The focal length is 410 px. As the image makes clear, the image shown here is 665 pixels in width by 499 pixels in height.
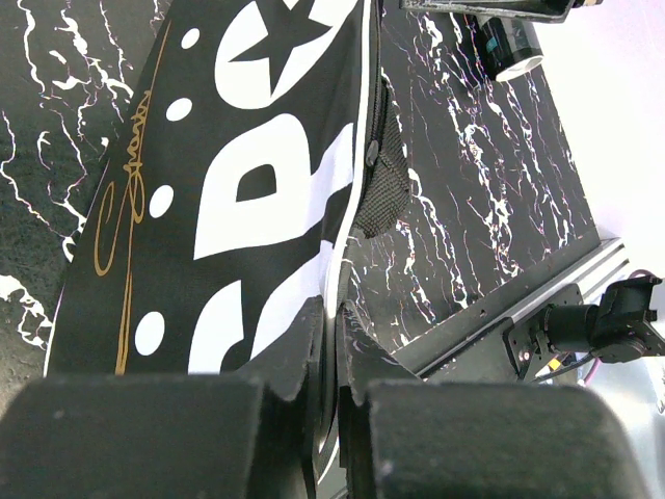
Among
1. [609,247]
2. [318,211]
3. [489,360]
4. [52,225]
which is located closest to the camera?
[318,211]

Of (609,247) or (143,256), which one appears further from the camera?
(609,247)

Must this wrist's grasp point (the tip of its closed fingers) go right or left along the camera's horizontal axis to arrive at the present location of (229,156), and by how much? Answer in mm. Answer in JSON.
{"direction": "left", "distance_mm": 50}

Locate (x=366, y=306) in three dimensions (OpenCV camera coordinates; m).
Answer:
(0.032, 0.053, 0.409)

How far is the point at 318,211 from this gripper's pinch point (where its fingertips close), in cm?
3.5

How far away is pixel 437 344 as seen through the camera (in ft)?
1.513

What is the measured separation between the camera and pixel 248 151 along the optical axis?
0.631 feet

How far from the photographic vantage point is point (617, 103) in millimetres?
679

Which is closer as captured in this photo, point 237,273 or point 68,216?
point 237,273

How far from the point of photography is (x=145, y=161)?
0.816 feet

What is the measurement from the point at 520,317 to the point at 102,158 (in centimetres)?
50.8

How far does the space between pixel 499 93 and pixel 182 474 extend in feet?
2.224

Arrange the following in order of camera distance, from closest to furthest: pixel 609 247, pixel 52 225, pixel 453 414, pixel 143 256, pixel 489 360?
pixel 453 414, pixel 143 256, pixel 52 225, pixel 489 360, pixel 609 247

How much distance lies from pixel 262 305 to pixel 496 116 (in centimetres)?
54.9

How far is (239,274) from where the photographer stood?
0.556ft

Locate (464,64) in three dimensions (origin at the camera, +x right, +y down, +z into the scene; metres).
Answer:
(0.184, -0.265, 0.566)

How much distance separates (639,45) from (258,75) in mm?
715

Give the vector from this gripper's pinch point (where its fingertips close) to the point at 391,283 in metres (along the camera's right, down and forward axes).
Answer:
(0.063, 0.013, 0.282)

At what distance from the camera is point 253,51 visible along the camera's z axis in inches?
8.61

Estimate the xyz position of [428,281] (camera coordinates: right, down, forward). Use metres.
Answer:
(0.108, 0.032, 0.461)

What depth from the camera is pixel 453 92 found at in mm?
541

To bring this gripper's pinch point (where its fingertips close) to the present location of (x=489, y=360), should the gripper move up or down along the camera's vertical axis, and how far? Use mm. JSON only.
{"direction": "down", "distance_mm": 111}

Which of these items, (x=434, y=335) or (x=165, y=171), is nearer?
(x=165, y=171)

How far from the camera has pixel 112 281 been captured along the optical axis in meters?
0.233

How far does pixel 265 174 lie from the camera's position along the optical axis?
0.180 m

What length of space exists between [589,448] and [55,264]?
32.1 centimetres
